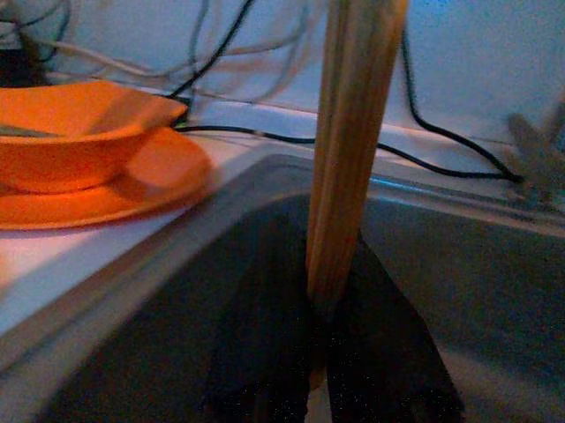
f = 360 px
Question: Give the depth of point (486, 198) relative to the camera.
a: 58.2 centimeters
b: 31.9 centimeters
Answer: b

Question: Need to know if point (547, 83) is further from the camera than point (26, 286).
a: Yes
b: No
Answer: a

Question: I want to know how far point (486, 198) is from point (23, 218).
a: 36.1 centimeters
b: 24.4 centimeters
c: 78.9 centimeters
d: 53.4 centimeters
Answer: a

